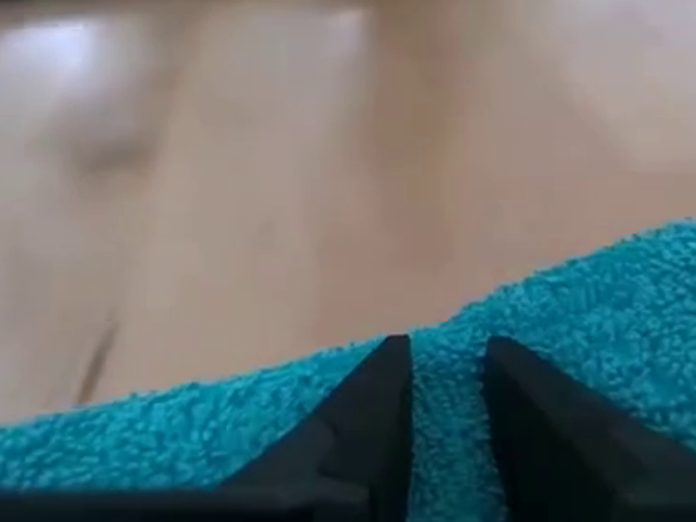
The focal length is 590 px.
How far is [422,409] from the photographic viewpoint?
3.93 inches

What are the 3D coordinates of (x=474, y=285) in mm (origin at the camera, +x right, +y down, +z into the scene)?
(28, 5, 127)

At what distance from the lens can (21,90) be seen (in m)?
0.230

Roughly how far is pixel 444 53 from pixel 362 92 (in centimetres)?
3.6

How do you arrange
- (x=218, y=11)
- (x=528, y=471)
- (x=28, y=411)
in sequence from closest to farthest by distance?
(x=528, y=471), (x=28, y=411), (x=218, y=11)

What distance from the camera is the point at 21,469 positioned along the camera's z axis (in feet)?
0.354

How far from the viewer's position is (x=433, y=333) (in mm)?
112

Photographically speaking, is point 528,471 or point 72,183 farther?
point 72,183

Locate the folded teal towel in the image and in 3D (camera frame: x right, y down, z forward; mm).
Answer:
[450, 402], at (18, 25, 101)

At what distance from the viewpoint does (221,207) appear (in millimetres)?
160

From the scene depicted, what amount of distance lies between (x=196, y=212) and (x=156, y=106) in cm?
6.5

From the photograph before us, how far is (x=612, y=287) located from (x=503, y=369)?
0.113ft

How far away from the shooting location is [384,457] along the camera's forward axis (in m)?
0.065

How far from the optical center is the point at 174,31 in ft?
0.826

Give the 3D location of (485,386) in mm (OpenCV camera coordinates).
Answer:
(25, 23, 107)

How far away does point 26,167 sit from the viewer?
18.9 cm

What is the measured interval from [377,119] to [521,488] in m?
0.123

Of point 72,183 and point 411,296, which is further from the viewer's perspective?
point 72,183
